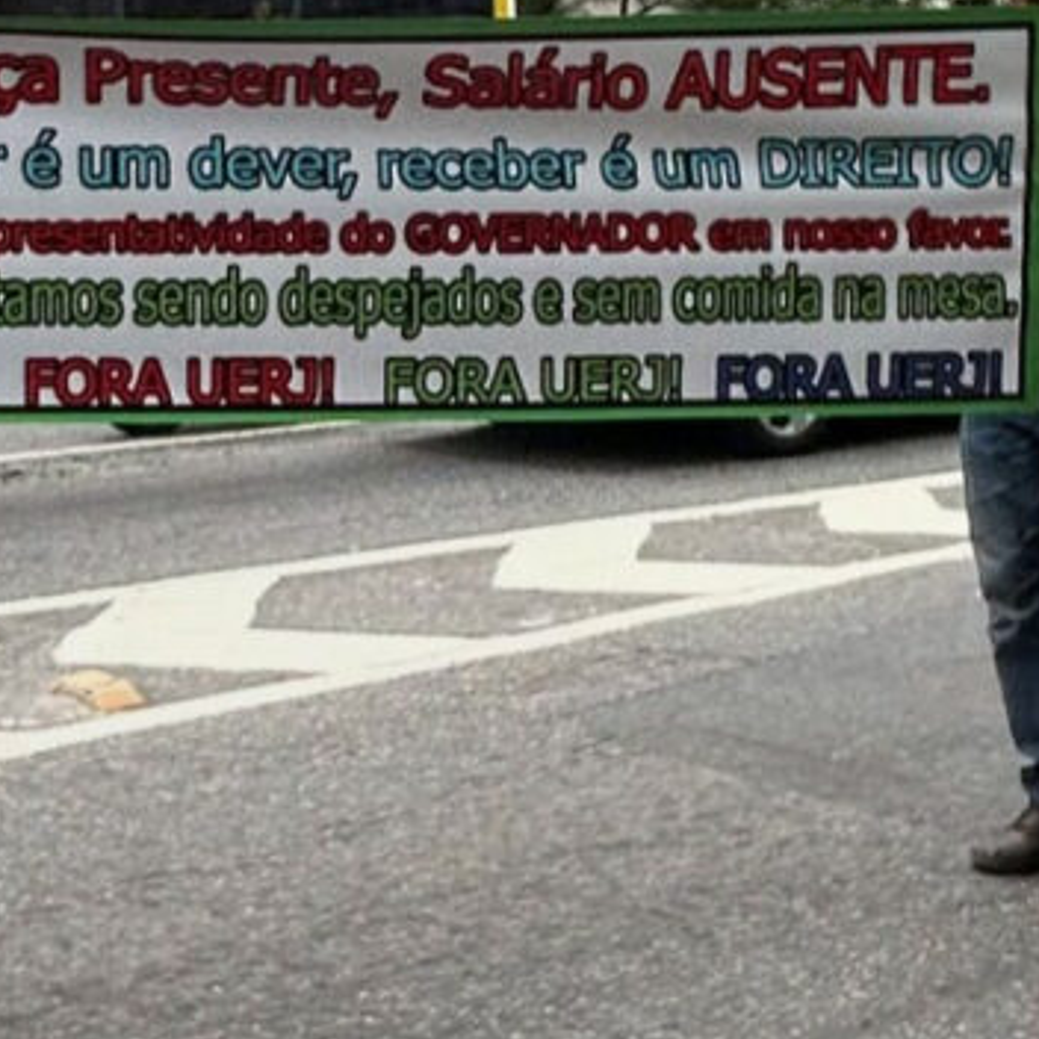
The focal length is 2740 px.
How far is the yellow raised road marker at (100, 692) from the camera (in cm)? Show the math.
Edges: (59, 677), (144, 706)
Actual span across the view ≈ 23.6 cm
Span in the image = √((144 - 59)² + (706 - 677)²) = 90 px
Distance from the camera = focal length × actual span / span in the image = 2740 × 23.6 / 90 = 718.5 cm
